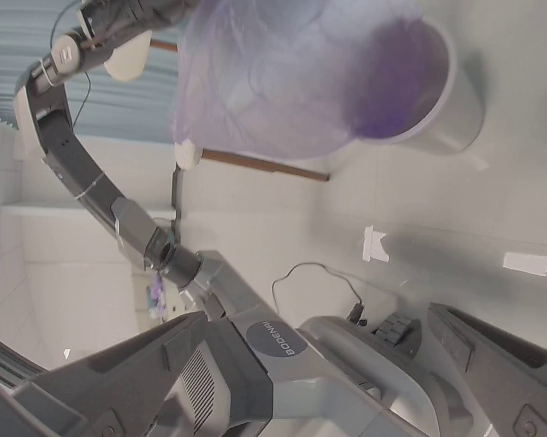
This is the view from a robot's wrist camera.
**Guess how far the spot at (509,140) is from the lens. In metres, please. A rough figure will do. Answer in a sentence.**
From where the picture was taken, the spot at (509,140) is about 0.29 m away.

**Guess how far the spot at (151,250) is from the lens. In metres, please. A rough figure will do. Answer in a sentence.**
From where the picture was taken, the spot at (151,250) is about 0.49 m away.

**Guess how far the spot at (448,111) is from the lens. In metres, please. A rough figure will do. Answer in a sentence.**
From where the picture was taken, the spot at (448,111) is about 0.24 m away.

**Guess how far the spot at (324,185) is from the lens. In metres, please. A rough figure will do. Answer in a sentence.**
From where the picture was taken, the spot at (324,185) is about 0.77 m away.

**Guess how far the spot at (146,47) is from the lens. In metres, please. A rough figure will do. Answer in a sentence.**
From where the picture was taken, the spot at (146,47) is about 0.66 m away.

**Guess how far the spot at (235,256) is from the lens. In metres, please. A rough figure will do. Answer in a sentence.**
From where the picture was taken, the spot at (235,256) is about 1.52 m away.

